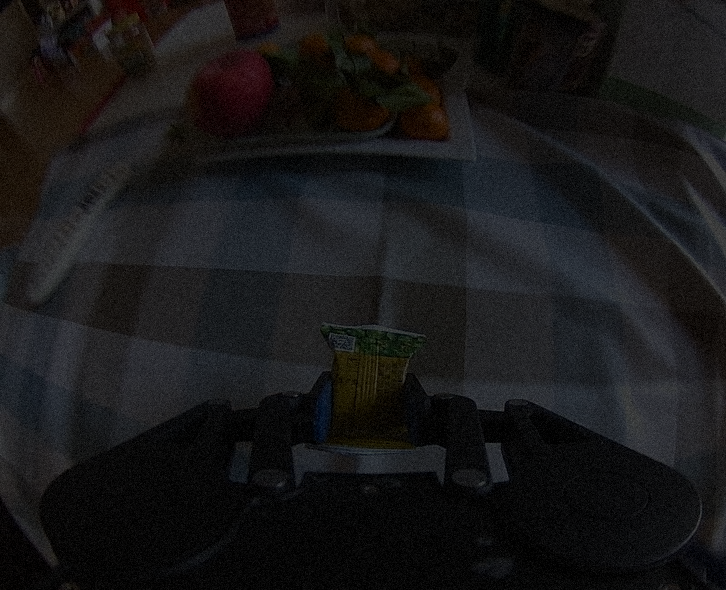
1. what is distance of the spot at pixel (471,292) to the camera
about 22.8 cm
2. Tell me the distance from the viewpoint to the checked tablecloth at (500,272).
about 23.1 cm
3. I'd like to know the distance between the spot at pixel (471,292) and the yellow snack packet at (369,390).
about 12.3 cm
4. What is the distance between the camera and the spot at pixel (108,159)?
about 31.7 cm
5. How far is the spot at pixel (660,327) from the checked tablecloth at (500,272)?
about 15.8 cm
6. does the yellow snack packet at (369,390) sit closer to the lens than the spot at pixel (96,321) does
yes
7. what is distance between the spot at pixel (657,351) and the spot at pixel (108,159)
about 63.3 cm
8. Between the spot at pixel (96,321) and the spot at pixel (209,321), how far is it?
about 13.4 cm
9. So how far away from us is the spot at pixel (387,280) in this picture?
about 23.2 cm
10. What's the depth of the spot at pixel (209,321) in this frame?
about 23.1 cm
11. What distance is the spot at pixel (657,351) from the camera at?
about 20.1 cm
